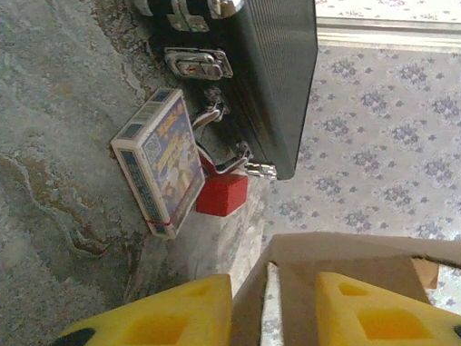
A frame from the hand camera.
**Sweeping sideways from the photo's centre, which direction gets you to the edge without ever passing the box at (154, 146), left or right?**
right

**Drag the box at (154, 146) horizontally toward the nearest side edge of the frame. Which of its sides is at the back, right or left?**
right

